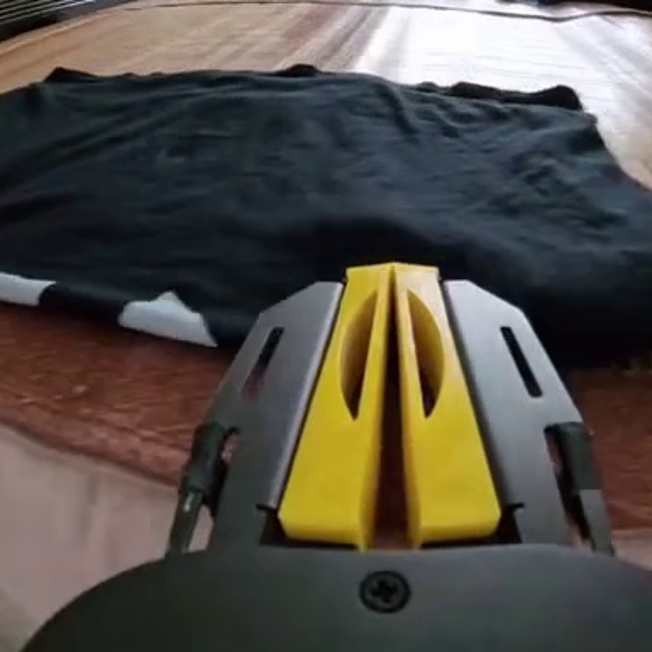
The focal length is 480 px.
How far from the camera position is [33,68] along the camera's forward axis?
3.056ft

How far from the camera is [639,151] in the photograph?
1.543ft

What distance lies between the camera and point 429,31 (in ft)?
3.495

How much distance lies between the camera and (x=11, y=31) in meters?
1.725

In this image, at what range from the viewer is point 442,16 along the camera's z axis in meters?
1.244

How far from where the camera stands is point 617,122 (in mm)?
547

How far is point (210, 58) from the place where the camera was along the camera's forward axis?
0.885 meters

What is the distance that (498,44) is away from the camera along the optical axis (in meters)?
0.940
